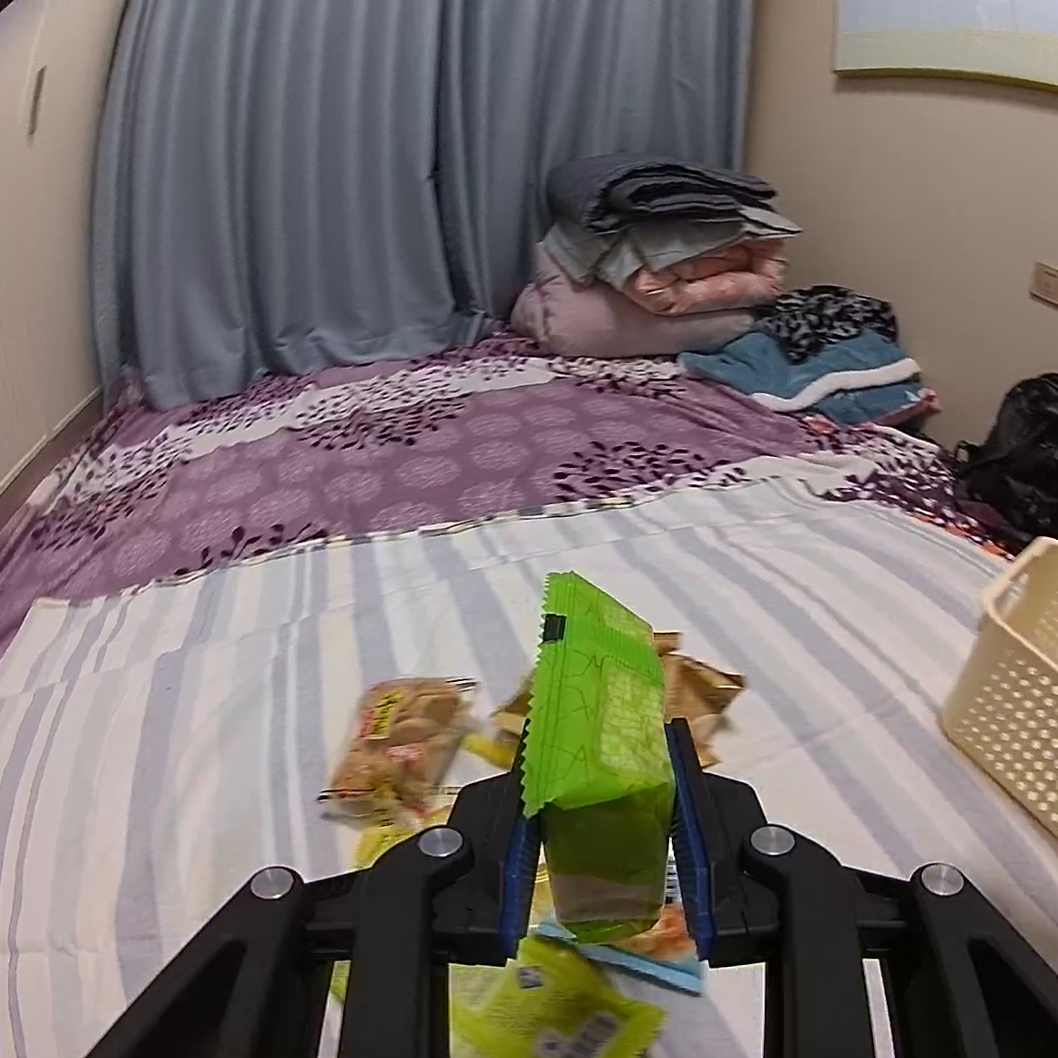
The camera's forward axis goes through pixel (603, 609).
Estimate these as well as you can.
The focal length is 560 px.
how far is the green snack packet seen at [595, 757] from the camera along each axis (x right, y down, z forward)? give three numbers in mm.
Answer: (-1, 27, 91)
